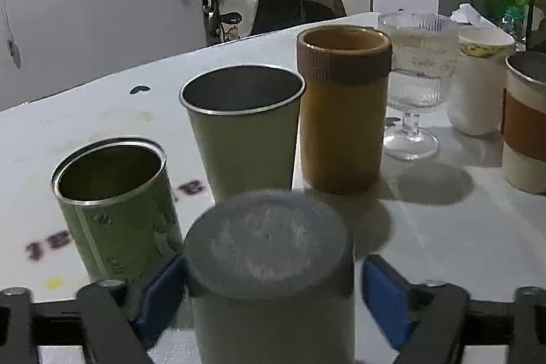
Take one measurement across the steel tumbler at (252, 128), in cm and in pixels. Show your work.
True span ≈ 6.9 cm
Opposite edges: (195, 138), (298, 121)
Apparent span = √((298 − 195)² + (138 − 121)²) = 104 px
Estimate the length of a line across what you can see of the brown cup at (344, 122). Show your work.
True span ≈ 14.1 cm
Opposite edges: (344, 25), (344, 194)
Apparent span = 194 − 25 = 169 px
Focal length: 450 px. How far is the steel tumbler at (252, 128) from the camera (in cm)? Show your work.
Distance = focal length × true span ÷ apparent span = 450 × 6.9 ÷ 104 = 29.9 cm
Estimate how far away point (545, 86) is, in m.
0.289
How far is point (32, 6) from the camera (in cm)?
103.6
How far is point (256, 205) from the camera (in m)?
0.139
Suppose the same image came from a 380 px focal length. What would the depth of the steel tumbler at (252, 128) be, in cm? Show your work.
Distance = focal length × true span ÷ apparent span = 380 × 6.9 ÷ 104 = 25.2 cm
